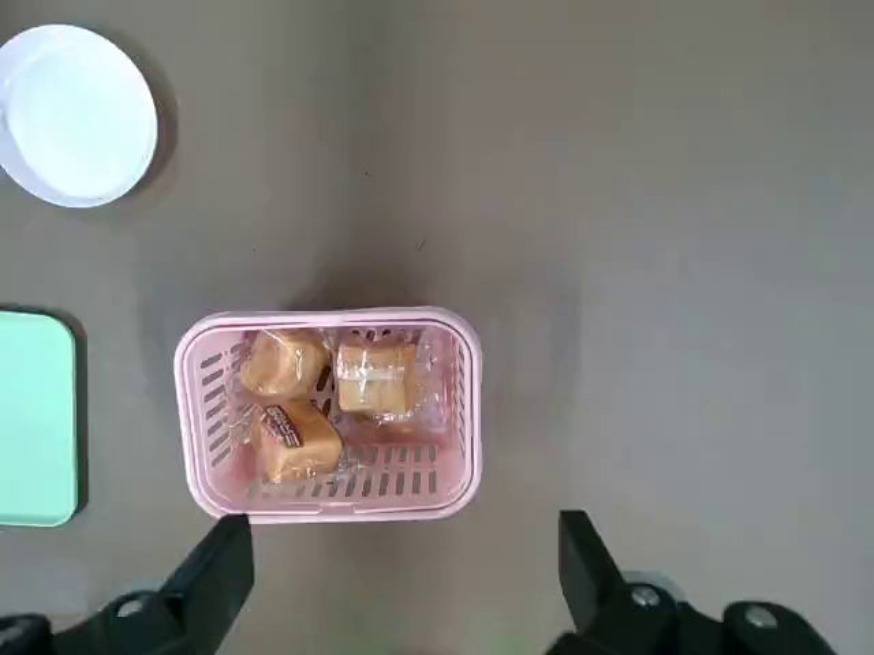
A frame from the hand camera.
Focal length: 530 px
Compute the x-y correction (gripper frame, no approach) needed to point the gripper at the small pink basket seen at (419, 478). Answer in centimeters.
left 1.3 cm and down 15.0 cm

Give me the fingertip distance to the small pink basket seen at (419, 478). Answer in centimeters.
approximately 42.1 cm

